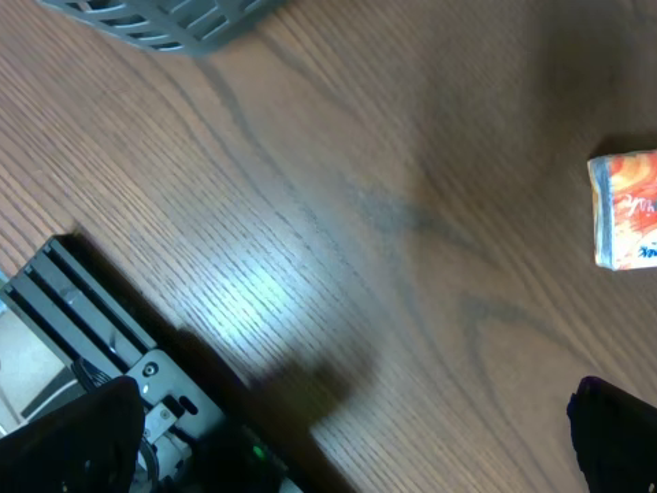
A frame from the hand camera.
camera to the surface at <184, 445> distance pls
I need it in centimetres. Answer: 30 cm
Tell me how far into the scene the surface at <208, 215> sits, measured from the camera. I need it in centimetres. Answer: 32 cm
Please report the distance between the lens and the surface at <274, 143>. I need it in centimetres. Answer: 31 cm
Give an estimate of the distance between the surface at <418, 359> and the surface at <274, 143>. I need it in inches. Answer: 7 in
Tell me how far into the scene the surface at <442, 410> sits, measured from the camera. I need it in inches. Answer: 12 in
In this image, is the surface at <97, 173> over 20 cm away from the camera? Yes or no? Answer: Yes
